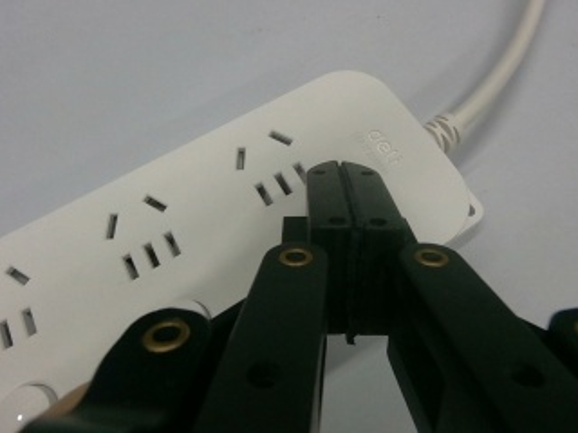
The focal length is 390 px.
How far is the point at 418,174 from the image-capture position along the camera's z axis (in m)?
0.112

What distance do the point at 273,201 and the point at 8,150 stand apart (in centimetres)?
12.8

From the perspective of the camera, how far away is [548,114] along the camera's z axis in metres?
0.150

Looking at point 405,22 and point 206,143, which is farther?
point 405,22

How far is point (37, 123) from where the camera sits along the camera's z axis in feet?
0.566

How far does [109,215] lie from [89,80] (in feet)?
0.312

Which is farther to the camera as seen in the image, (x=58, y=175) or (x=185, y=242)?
(x=58, y=175)

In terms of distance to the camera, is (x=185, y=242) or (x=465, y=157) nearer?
(x=185, y=242)

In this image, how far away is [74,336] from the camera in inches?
4.07

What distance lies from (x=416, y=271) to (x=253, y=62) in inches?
5.34

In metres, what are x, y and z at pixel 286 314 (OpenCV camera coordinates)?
(0.000, 0.016, 0.063)

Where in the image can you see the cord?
(492,76)

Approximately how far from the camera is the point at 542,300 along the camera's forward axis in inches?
4.90

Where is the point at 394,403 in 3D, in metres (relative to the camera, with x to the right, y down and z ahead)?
(0.032, 0.057, 0.117)

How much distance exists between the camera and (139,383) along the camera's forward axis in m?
0.054

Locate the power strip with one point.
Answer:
(152,244)

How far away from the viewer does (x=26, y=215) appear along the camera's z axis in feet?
0.511

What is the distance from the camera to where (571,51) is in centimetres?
16.1
